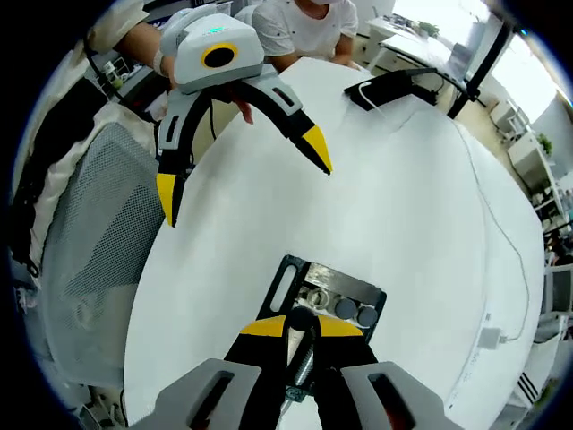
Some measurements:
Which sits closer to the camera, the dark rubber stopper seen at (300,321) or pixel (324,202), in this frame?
The dark rubber stopper seen at (300,321)

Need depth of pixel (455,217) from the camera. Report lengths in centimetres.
24.9 centimetres

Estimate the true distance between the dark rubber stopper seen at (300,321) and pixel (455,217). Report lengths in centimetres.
31.6 centimetres

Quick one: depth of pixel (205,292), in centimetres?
20.4 centimetres

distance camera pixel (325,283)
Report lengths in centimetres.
17.2 centimetres

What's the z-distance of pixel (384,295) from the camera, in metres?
0.204 metres

